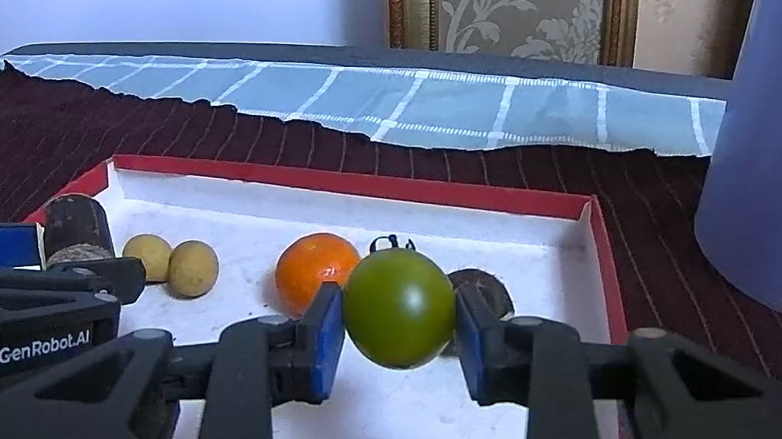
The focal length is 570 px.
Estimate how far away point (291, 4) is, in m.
0.96
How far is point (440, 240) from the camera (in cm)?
32.5
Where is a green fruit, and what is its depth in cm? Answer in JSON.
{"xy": [397, 297], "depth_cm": 12.8}
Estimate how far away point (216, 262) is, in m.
0.28
